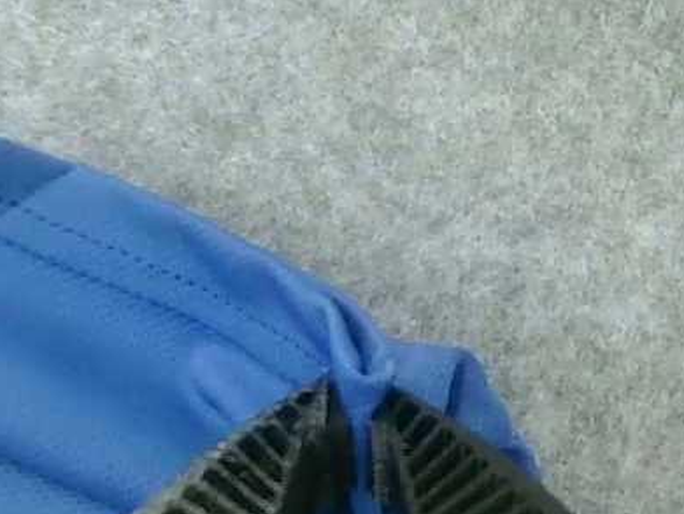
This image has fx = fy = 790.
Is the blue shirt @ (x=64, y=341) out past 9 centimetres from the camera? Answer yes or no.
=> yes
